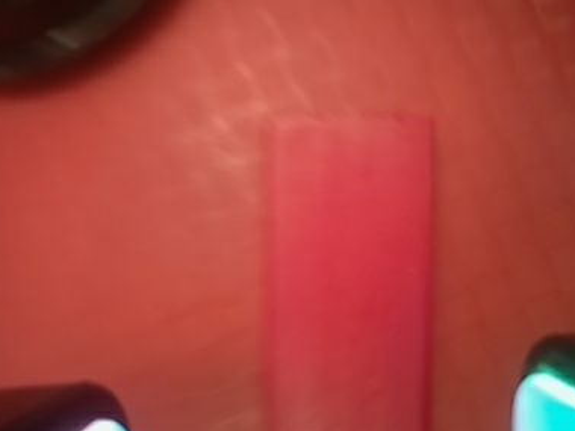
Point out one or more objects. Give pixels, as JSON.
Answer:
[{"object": "slightly blurred upright pink-red strip", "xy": [348, 351]}]

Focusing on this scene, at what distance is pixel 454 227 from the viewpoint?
0.097 meters

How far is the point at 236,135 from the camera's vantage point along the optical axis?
10.2 centimetres

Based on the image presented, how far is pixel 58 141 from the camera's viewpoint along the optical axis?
0.107 metres

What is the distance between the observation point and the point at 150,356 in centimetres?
10.3

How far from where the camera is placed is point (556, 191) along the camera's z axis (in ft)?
0.312

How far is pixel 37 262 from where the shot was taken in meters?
0.107

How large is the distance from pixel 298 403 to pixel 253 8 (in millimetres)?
79

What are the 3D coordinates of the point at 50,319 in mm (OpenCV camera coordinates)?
(-50, 22, 107)

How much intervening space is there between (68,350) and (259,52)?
0.240 feet

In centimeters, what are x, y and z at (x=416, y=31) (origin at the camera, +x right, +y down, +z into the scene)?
(2.6, -3.7, 9.8)

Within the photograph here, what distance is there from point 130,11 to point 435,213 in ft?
0.231

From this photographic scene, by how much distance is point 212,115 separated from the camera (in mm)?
103

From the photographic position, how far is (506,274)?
0.095 meters

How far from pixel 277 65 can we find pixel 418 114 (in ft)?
0.097
